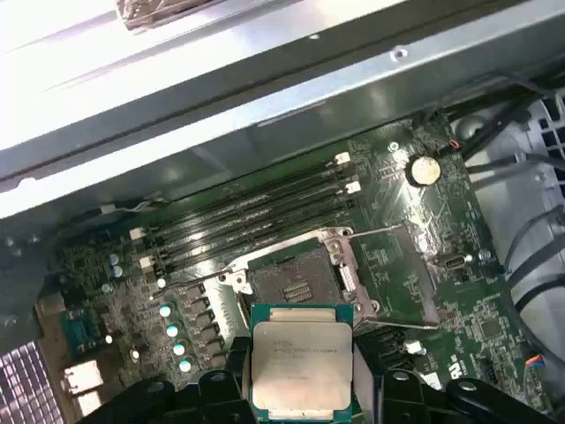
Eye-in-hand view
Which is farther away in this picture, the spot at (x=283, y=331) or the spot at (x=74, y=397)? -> The spot at (x=74, y=397).
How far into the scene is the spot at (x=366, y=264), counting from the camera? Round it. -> 25 cm.
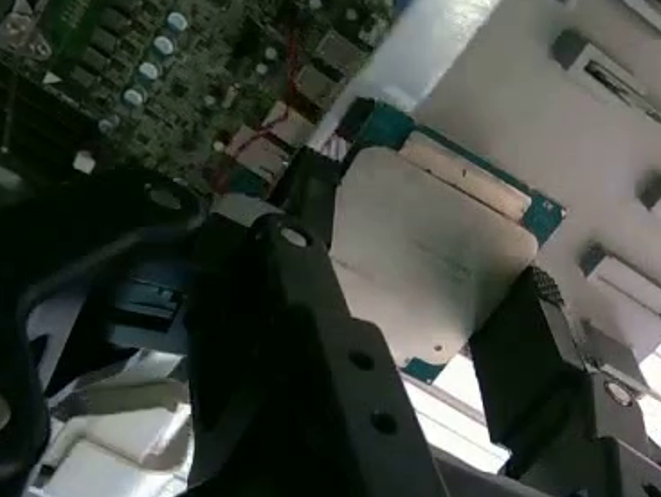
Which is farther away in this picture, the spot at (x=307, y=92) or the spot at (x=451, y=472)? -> The spot at (x=307, y=92).
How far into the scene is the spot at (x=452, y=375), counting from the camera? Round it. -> 42 cm.
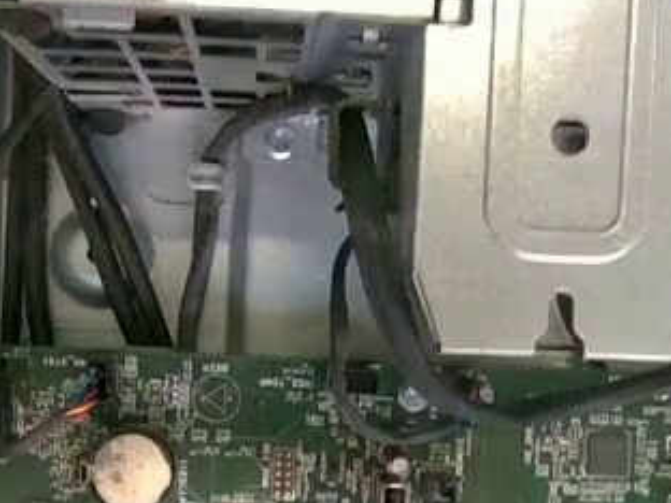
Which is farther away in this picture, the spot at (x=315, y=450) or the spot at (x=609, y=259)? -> The spot at (x=315, y=450).
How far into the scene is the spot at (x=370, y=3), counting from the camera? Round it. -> 14 cm.
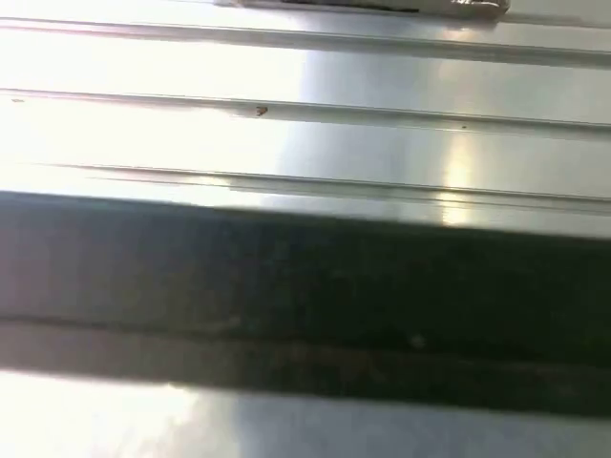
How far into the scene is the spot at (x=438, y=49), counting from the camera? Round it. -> 21 cm.
